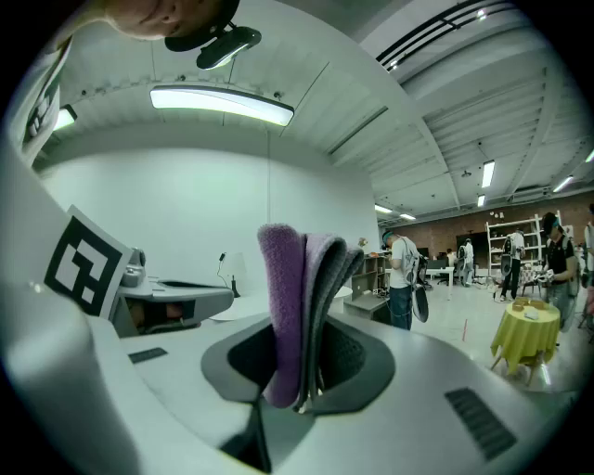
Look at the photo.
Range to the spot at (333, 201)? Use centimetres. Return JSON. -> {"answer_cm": 182.2}
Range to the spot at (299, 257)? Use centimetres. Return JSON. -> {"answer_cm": 8.0}
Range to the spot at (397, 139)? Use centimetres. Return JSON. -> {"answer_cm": 145.8}
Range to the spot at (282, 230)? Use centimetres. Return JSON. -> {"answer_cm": 7.9}
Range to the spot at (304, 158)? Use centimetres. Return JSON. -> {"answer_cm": 166.4}
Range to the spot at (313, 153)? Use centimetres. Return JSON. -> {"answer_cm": 174.2}
